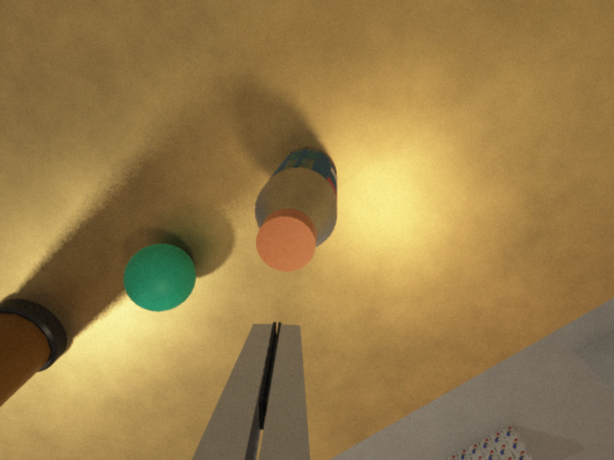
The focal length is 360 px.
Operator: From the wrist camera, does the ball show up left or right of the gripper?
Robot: Left.
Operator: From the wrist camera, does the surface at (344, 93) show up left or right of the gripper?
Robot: Right.
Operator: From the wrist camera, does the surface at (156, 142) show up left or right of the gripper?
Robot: Left.
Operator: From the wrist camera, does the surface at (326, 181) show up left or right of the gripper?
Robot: Right.
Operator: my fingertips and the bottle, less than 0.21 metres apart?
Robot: Yes.
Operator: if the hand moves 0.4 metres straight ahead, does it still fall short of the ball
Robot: No.
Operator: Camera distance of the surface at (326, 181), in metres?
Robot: 0.232 metres.
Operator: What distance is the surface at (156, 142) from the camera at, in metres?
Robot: 0.336 metres.
